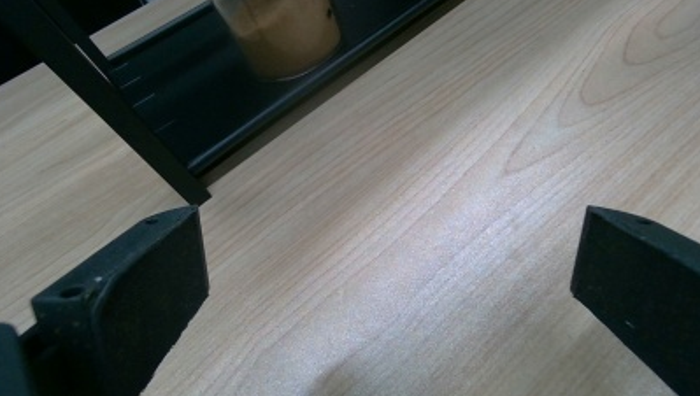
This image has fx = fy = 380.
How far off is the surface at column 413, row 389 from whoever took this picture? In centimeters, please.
around 14.8 cm

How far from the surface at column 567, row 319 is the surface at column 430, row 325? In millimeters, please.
around 53 mm

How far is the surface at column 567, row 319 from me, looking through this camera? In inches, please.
around 5.8 in

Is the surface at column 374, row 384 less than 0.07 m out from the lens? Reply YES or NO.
NO

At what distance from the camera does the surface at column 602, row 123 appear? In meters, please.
around 0.199 m

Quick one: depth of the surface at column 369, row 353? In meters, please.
around 0.160 m

